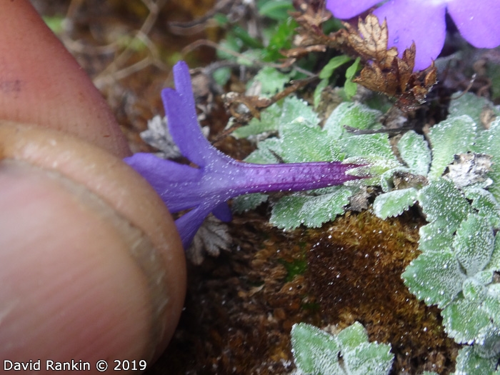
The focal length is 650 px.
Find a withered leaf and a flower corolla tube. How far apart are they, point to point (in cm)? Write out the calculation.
Withered leaf: pixel (389, 66), depth ~ 5.2 cm
Flower corolla tube: pixel (218, 168), depth ~ 5.3 cm
Difference across the image ~ 1.6 cm
Depth difference = 5.3 - 5.2 = 0.1 cm
Distance = sqrt(difference across the image**2 + depth difference**2) = sqrt(1.6**2 + 0.1**2) = 1.6 cm
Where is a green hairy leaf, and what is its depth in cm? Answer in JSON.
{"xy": [310, 208], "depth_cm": 5.3}
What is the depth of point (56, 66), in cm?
5.1
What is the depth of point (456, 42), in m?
0.058
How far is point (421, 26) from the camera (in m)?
0.053
